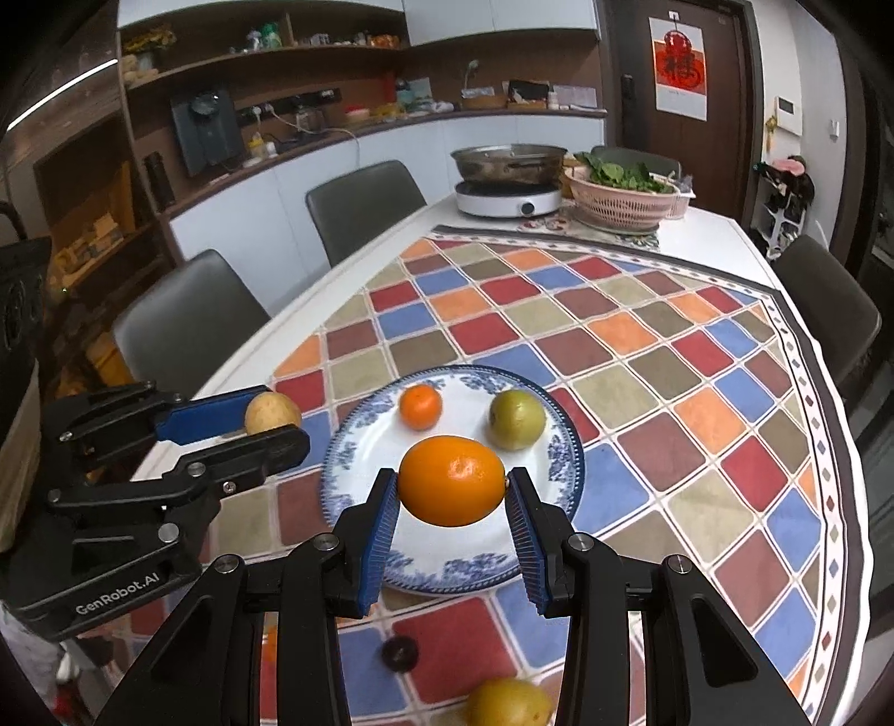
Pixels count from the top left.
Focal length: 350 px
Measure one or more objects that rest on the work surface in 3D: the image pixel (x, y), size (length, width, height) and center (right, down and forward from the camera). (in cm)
1. dark purple round fruit: [399, 654], [2.7, 2.2, 2.2], [-2.9, 18.5, 16.0] cm

